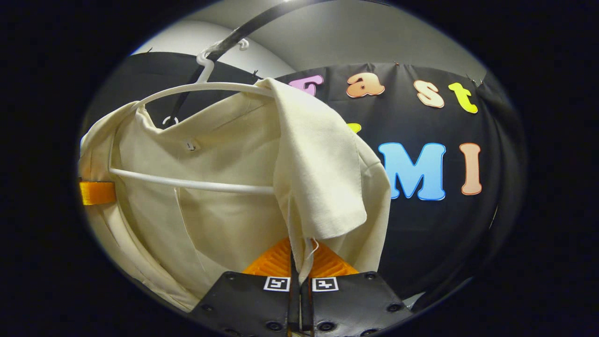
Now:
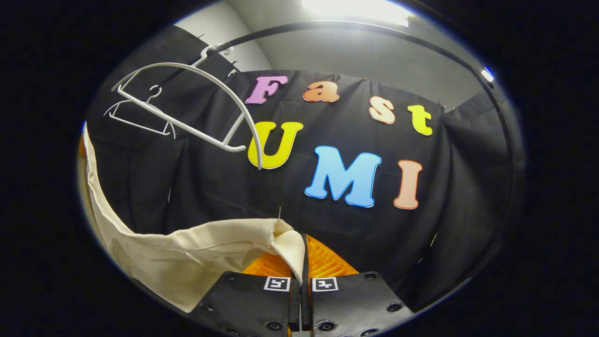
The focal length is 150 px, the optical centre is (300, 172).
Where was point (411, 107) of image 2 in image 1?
[451, 86]
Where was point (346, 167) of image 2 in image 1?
[414, 162]
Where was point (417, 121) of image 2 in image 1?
[462, 100]
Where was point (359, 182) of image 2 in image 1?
[429, 175]
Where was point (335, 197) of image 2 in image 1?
[408, 195]
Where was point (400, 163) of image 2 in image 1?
[461, 147]
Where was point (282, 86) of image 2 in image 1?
[320, 86]
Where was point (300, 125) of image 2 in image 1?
[358, 126]
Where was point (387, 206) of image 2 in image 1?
[456, 195]
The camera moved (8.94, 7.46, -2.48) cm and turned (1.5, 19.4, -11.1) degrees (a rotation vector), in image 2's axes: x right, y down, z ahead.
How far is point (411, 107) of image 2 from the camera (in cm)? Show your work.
Match in image 1: (451, 86)
Lens distortion: too large to triangulate
Estimated depth ≈ 71.4 cm
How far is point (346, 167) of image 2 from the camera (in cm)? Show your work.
Match in image 1: (414, 162)
Lens distortion: too large to triangulate
Estimated depth ≈ 70.8 cm
